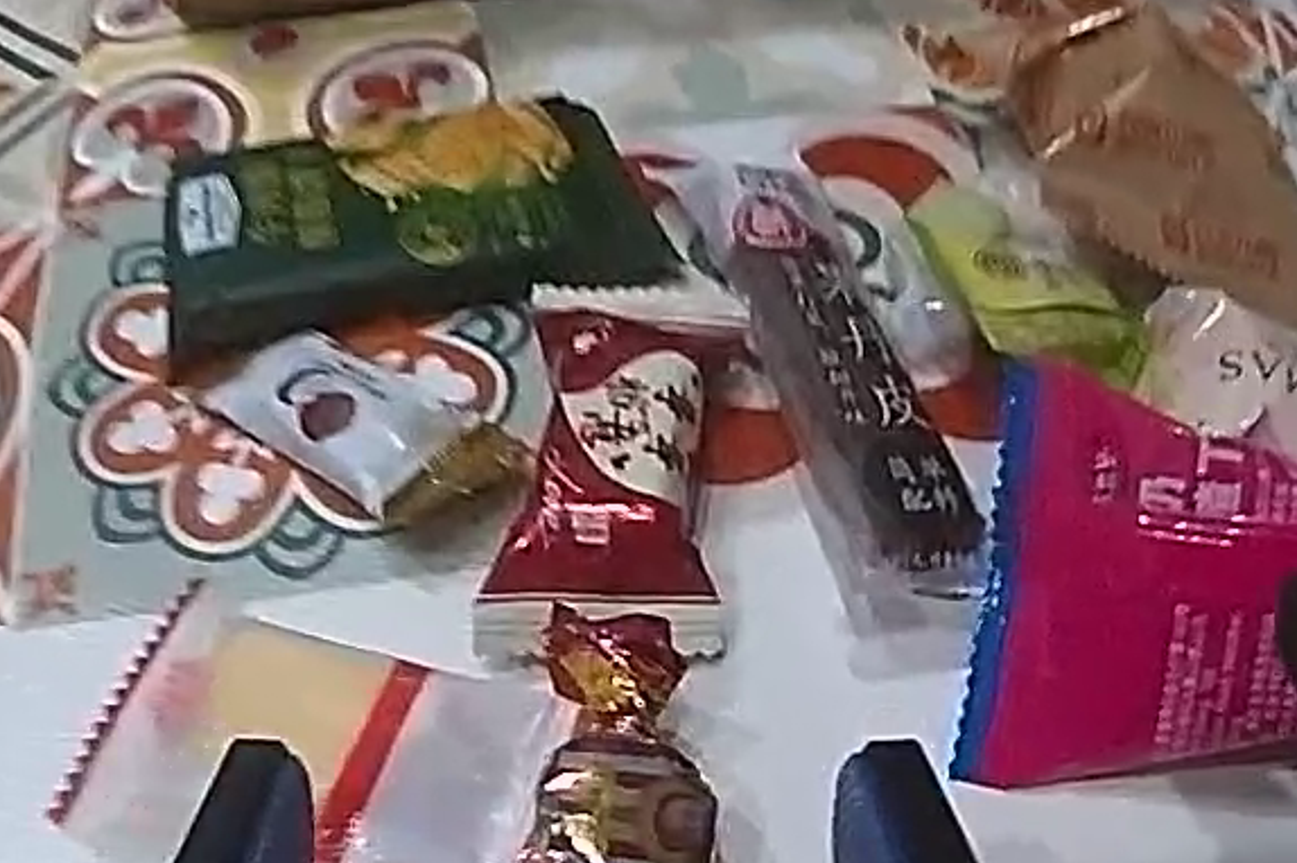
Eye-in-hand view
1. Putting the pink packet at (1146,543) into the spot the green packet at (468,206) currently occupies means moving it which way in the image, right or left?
Left
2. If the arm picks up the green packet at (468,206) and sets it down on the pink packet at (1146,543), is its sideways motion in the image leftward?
No
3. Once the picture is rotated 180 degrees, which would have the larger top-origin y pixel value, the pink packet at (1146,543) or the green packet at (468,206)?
The green packet
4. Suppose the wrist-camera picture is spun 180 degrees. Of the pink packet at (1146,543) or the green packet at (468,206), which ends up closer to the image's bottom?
The green packet
